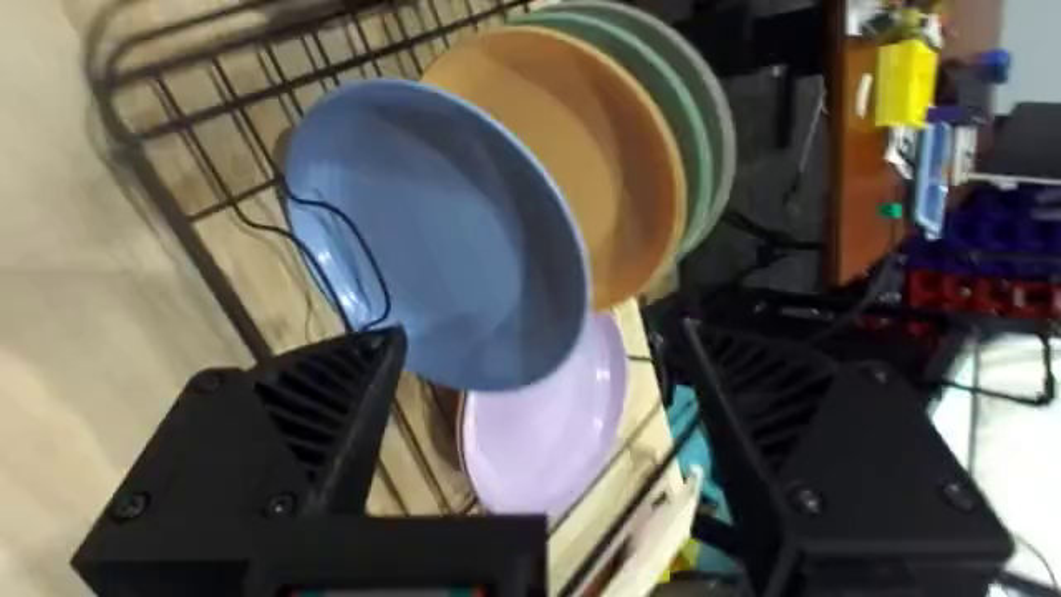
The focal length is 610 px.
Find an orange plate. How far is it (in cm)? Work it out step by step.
Position in the image: (551, 85)
Endpoints: (494, 32), (669, 266)
Size in the image = √((669 - 494)² + (266 - 32)²) = 292 px
Real size ≈ 15.3 cm
Distance from the camera = focal length × real size / size in the image = 610 × 15.3 / 292 = 32.0 cm
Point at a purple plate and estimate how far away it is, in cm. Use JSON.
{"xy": [539, 428], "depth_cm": 47.0}
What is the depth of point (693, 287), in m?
2.230
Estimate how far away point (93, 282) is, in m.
0.280
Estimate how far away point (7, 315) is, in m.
0.260
